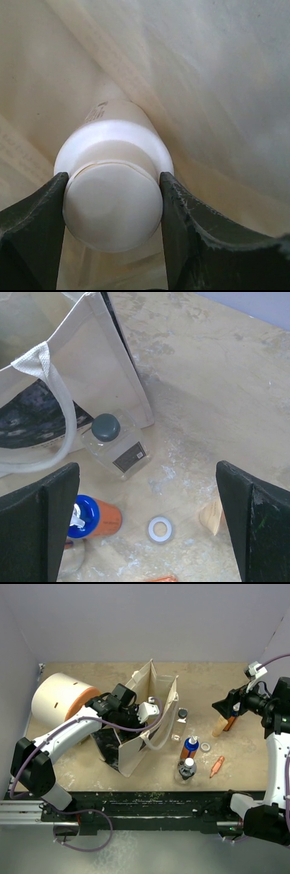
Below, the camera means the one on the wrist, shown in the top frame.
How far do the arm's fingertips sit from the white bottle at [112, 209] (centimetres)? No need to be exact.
around 3 centimetres
